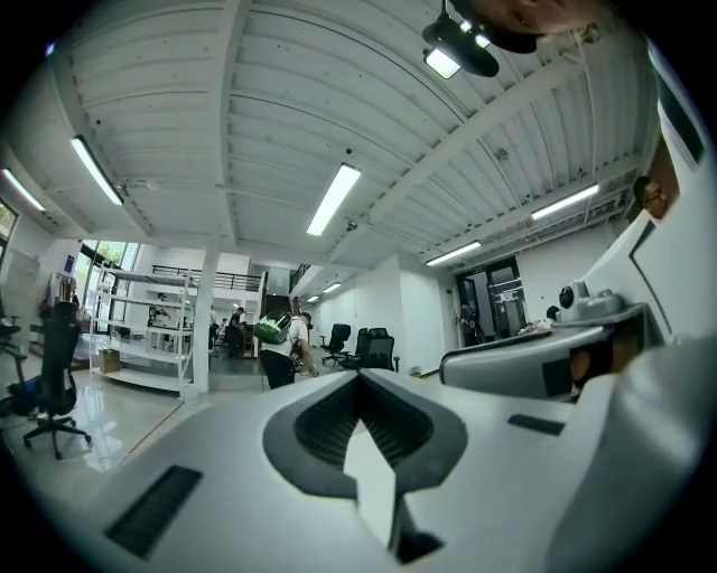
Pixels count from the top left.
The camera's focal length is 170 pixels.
**Question:** checking depth order, pixel (295, 142) or pixel (474, 325) nearer the camera? Tell me briefly.
**Answer:** That would be pixel (295, 142).

**Question:** Measured from the camera, is pixel (292, 235) farther than pixel (371, 188)?
**Answer:** Yes

**Question:** What depth does the camera see pixel (329, 244) at? Tell me briefly.
**Answer:** Pixel (329, 244) sits about 11.4 ft away.

**Question:** Measure the straight-line distance from pixel (385, 255) to pixel (295, 142). Tell me briefly.
**Answer:** That's roughly 10.0 ft.

**Question:** Along the viewing direction, how far away is pixel (385, 255)? Tell me briefly.
**Answer:** Close to 13.1 ft.

